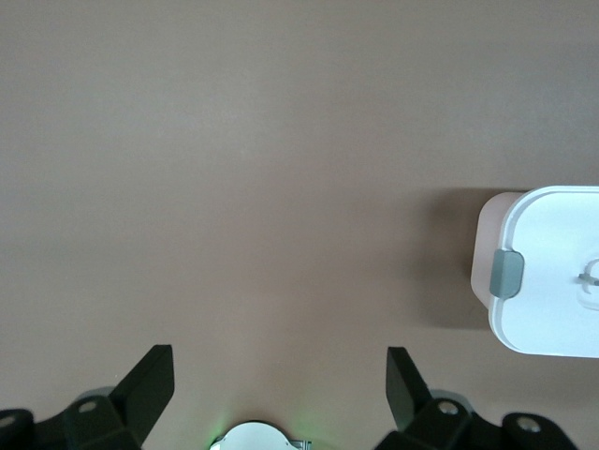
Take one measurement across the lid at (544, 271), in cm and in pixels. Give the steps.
Actual span ≈ 23.4 cm
Opposite edges: (544, 187), (544, 353)
Apparent span = 353 - 187 = 166 px
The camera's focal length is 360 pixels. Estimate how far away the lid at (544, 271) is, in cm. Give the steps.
Depth = focal length × actual span / apparent span = 360 × 23.4 / 166 = 50.7 cm
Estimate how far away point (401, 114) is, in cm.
59.7
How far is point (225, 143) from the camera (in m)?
0.618
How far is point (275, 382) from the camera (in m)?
0.705
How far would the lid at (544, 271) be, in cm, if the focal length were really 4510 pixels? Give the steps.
Depth = focal length × actual span / apparent span = 4510 × 23.4 / 166 = 635.7 cm
